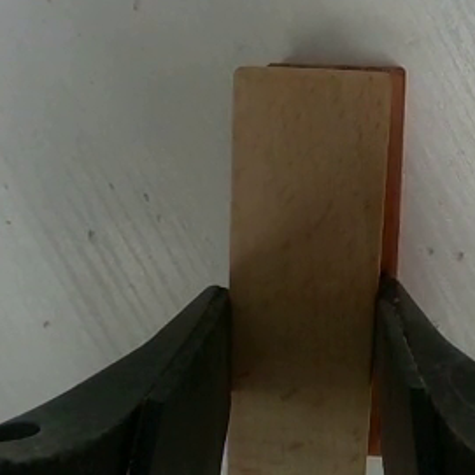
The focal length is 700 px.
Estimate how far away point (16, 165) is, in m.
0.168
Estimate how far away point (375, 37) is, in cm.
15.4
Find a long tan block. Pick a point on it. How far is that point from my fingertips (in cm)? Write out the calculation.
Where the fingertips would meet: pixel (305, 296), depth ≈ 14.9 cm
Long tan block: pixel (312, 127), depth ≈ 13.1 cm
Forward = object depth − fingertip depth = 13.1 − 14.9 = -1.8 cm
Right of the fingertips ≈ 0.2 cm
Down from the fingertips ≈ -3.4 cm
Total distance = √(forward² + right² + down²) = √((-1.8)² + 0.2² + (-3.4)²) = 3.9 cm
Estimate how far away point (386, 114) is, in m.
0.130
